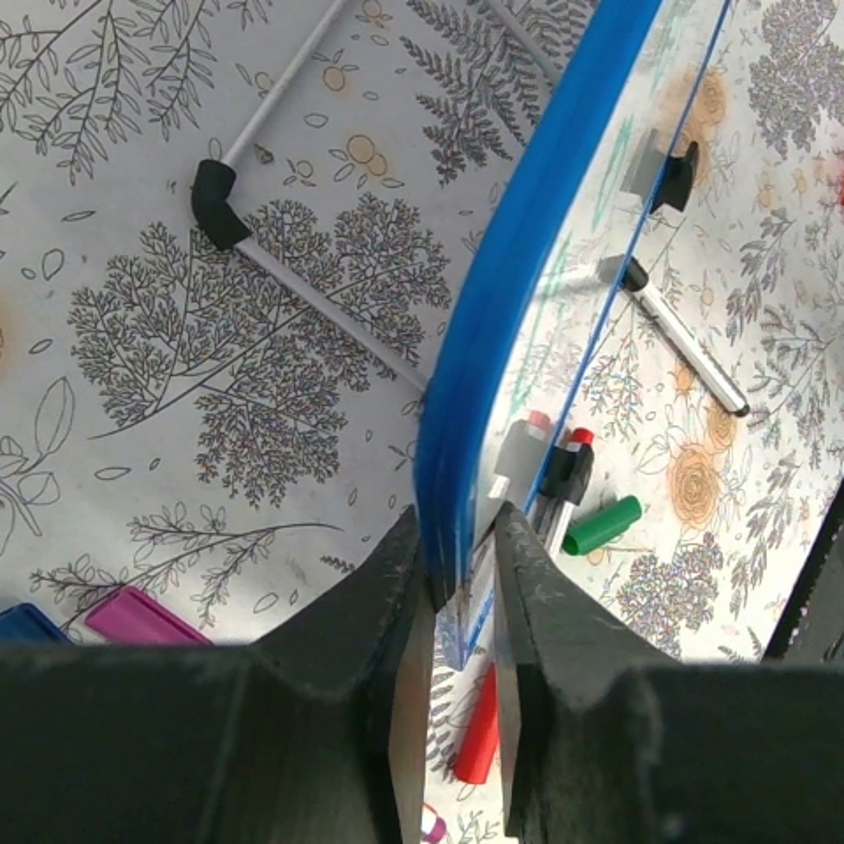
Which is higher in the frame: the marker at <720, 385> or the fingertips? The marker at <720, 385>.
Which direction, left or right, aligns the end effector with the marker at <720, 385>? Right.
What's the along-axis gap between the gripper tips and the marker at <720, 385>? 179 mm.
